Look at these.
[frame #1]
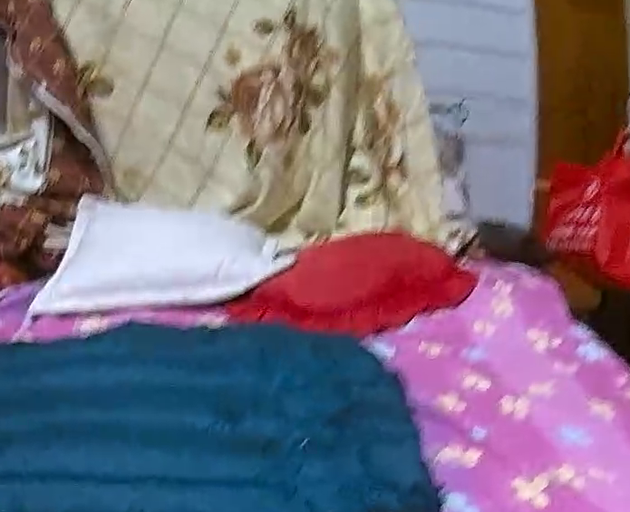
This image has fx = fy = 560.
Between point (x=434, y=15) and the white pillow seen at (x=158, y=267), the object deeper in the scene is point (x=434, y=15).
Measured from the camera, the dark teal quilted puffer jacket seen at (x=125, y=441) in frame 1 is 40cm away.
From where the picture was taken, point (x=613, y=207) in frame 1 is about 120cm away.
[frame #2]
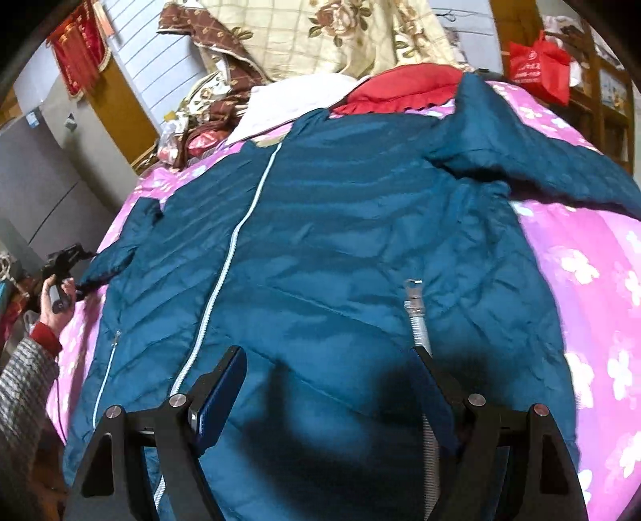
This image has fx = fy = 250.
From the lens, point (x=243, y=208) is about 29cm away.
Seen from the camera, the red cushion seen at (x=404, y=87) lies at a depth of 40cm.
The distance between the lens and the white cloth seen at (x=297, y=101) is 53cm.
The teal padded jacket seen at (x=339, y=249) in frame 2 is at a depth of 19cm.
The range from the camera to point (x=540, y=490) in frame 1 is 48cm.
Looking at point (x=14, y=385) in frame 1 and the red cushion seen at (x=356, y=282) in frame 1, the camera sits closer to point (x=14, y=385) in frame 1.
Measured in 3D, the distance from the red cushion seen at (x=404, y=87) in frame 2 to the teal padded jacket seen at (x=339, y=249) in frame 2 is 50cm.
